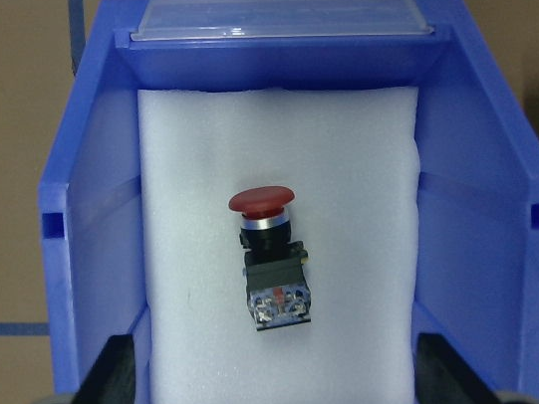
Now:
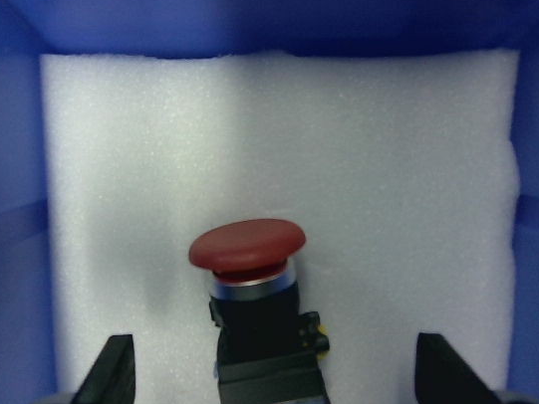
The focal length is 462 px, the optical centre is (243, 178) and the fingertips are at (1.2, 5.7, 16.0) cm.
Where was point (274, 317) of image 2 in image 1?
[277, 239]
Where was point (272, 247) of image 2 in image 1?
[276, 199]
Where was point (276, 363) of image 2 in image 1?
[278, 264]
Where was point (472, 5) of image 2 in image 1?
[386, 65]
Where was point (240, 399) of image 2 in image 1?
[258, 284]
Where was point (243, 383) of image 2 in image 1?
[260, 275]
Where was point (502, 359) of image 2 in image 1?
[412, 270]
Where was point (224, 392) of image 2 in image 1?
[249, 281]
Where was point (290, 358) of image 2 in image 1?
[286, 262]
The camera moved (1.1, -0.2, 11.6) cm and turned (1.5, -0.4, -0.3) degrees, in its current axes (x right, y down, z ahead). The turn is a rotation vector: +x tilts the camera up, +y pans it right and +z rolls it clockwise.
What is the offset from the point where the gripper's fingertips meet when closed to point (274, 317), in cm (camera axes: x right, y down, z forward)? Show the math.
Same point in image 1: (277, 239)
Lens distortion: small
Corrected for the turn = (277, 239) rotated by (-1.5, 0.4, 0.3) degrees = (280, 252)
Shift in y = 252 − 317 = -65 px
Pixels from centre = 252 − 178 = 74 px
Depth = (focal length × move down − pixels from centre × move ahead) / shift = (462 × (-0.2) − 74 × 11.6) / (-65) = (-92.4 − 858.4) / (-65) = -950.8 / (-65) = 14.6 cm
Right of the camera = (x − centre x) × depth / focal length = (274 − 243) × 14.6 / 462 = 1.0 cm
Down from the camera = (y − centre y) × depth / focal length = (317 − 178) × 14.6 / 462 = 4.4 cm
Offset = (right, down, depth) − fingertips = (1.0, 4.4, 14.6) − (1.2, 5.7, 16.0) = (-0.2, -1.3, -1.4) cm
If I closed now, would that point be between the fingertips? maybe
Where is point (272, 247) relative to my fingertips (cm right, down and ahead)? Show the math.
Same point in image 1: (276, 199)
Lens distortion: small
Corrected for the turn = (276, 199) rotated by (-1.5, 0.4, 0.3) degrees = (279, 211)
Shift in y = 211 − 247 = -36 px
Pixels from centre = 211 − 178 = 33 px
Depth = (focal length × move down − pixels from centre × move ahead) / shift = (462 × (-0.2) − 33 × 11.6) / (-36) = (-92.4 − 382.8) / (-36) = -475.2 / (-36) = 13.2 cm
Right of the camera = (x − centre x) × depth / focal length = (272 − 243) × 13.2 / 462 = 0.8 cm
Down from the camera = (y − centre y) × depth / focal length = (247 − 178) × 13.2 / 462 = 2.0 cm
Offset = (right, down, depth) − fingertips = (0.8, 2.0, 13.2) − (1.2, 5.7, 16.0) = (-0.4, -3.7, -2.8) cm
If I closed now, would that point be between the fingertips? no
